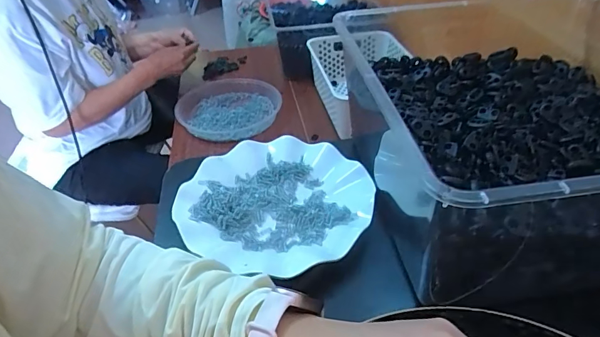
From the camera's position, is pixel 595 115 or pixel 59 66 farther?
pixel 59 66

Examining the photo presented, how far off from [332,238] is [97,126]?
0.84 meters

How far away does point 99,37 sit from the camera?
100.6 cm

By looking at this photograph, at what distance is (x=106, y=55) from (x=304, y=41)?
473 millimetres

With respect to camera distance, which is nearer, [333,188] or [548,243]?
[548,243]

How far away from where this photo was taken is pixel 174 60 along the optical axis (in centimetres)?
101.7

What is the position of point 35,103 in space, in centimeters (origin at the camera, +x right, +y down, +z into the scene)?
(-55.7, -13.8, 87.5)

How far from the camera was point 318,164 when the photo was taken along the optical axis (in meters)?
0.45

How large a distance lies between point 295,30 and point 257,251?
775 millimetres

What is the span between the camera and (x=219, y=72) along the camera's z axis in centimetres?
119.1

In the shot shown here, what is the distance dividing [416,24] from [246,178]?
76.1 centimetres

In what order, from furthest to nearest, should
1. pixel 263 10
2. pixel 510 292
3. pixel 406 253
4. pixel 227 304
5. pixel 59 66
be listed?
1. pixel 263 10
2. pixel 59 66
3. pixel 406 253
4. pixel 510 292
5. pixel 227 304

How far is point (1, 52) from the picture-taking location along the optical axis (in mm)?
829

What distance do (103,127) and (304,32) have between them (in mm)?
547

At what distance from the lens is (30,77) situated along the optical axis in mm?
841

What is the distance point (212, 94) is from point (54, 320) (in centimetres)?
81.2

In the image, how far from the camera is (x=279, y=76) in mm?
1121

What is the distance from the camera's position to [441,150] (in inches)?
13.54

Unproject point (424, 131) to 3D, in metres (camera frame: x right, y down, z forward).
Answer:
(0.106, -0.031, 0.354)

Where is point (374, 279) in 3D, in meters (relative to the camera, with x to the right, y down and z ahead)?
(0.065, 0.097, 0.363)

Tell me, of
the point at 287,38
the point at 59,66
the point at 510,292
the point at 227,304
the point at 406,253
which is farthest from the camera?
the point at 287,38

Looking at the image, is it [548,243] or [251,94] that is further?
[251,94]

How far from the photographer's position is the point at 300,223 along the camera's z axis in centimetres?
39.5
